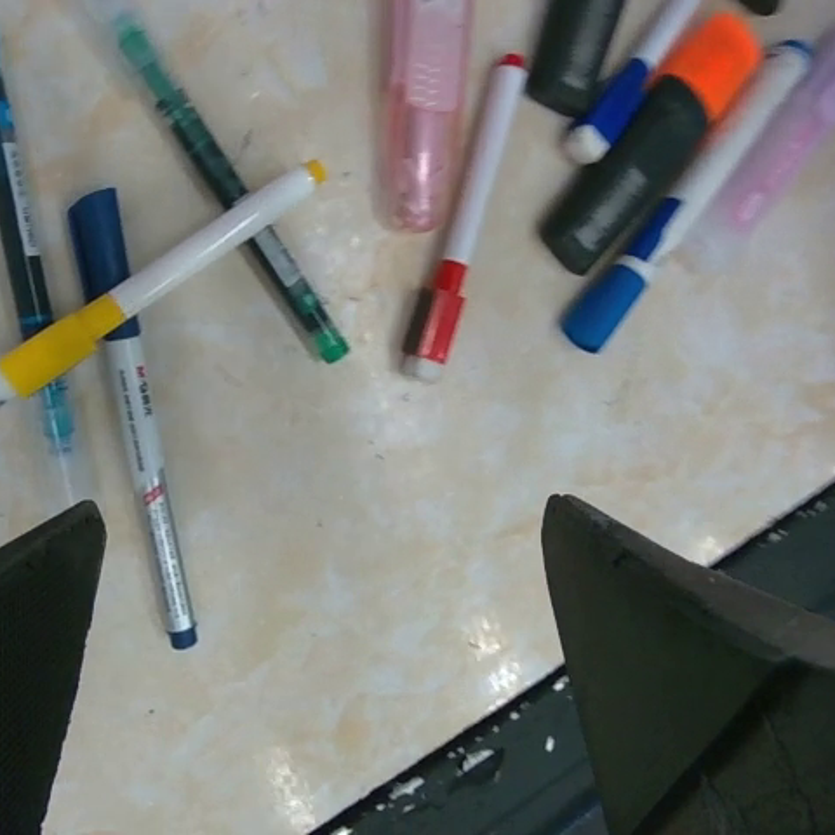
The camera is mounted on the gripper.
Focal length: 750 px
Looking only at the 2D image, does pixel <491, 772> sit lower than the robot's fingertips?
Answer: yes
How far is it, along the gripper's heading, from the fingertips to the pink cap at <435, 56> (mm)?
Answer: roughly 152 mm
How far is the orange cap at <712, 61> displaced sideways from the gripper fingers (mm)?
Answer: 136 mm to the right
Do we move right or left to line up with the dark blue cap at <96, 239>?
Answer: left
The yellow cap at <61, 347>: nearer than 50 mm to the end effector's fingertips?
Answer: no
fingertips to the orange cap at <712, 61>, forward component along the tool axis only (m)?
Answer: roughly 0.186 m
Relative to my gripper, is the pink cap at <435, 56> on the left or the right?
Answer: right
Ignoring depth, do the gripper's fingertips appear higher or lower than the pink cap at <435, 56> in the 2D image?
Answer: lower
